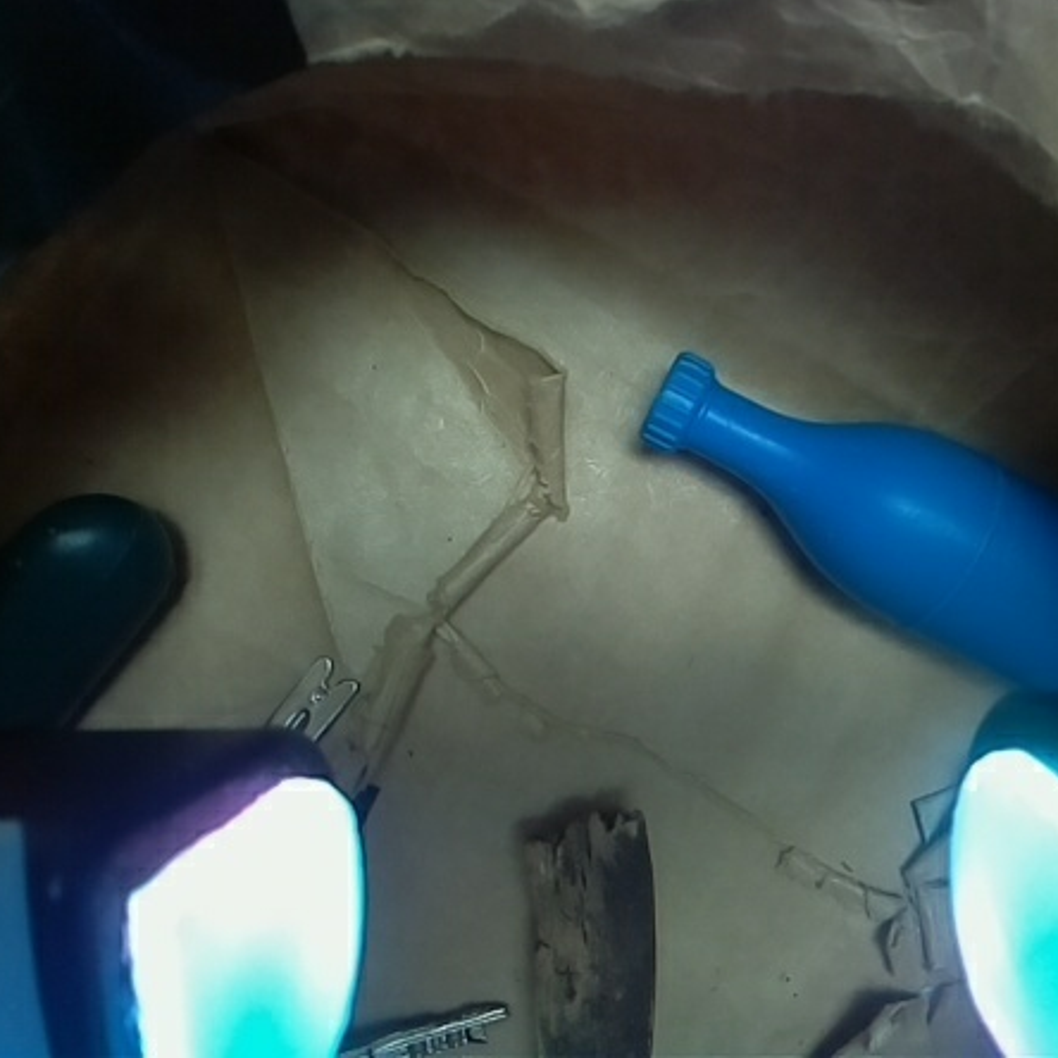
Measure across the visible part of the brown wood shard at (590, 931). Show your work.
True size ≈ 2.2 cm
Edges: (529, 935), (653, 927)
Apparent size = √((653 - 529)² + (935 - 927)²) = 124 px
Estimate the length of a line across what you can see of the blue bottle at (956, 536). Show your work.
True size ≈ 3.1 cm
Edges: (911, 627), (994, 460)
Apparent size = √((994 - 911)² + (627 - 460)²) = 186 px
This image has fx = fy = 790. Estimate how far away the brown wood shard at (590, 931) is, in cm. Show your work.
Distance = focal length × true size / apparent size = 790 × 2.2 / 124 = 14.0 cm
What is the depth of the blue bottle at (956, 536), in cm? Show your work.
Distance = focal length × true size / apparent size = 790 × 3.1 / 186 = 13.2 cm
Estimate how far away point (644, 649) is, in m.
0.151
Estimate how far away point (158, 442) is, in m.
0.143
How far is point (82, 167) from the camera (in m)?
0.063
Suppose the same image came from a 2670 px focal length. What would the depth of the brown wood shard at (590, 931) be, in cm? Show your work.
Distance = focal length × true size / apparent size = 2670 × 2.2 / 124 = 47.4 cm
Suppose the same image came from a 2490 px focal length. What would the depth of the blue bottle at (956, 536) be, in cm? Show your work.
Distance = focal length × true size / apparent size = 2490 × 3.1 / 186 = 41.5 cm
